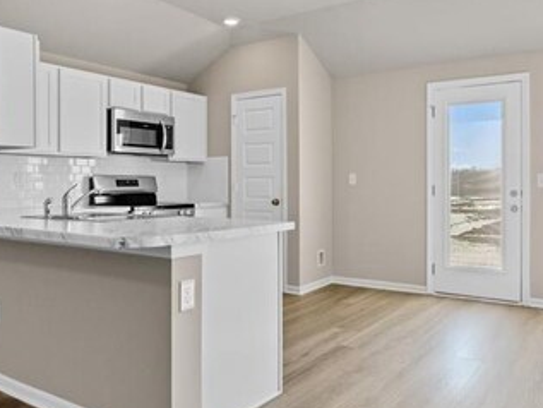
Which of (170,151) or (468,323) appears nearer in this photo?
(468,323)

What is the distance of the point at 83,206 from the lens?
4872 mm

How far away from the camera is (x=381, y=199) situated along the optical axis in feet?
17.6

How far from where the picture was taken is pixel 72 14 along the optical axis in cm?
423

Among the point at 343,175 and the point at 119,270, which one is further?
the point at 343,175

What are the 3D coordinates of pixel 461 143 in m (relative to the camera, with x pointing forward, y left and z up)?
(4.89, -1.89, 0.60)

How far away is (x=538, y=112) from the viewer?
4.46m

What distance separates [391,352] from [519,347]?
0.91m

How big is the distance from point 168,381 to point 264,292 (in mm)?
727

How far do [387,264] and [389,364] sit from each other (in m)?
2.26

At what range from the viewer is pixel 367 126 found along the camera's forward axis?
5.45m

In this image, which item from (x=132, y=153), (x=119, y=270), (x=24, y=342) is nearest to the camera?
(x=119, y=270)

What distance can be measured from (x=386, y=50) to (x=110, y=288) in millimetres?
3760

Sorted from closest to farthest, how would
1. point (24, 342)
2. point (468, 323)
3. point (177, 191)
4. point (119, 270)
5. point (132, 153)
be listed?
point (119, 270), point (24, 342), point (468, 323), point (132, 153), point (177, 191)

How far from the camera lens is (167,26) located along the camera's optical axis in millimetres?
4838

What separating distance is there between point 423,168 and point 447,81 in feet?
2.96

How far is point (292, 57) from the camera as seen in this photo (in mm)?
5094

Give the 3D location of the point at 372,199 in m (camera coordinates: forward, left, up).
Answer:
(5.44, -1.11, 0.05)

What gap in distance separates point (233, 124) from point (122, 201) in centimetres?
144

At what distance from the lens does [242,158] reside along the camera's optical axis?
557 cm

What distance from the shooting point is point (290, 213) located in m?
5.16

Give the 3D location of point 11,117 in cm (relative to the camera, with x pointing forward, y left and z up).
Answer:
(383, 189, 64)

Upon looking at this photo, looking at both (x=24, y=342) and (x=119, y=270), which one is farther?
(x=24, y=342)
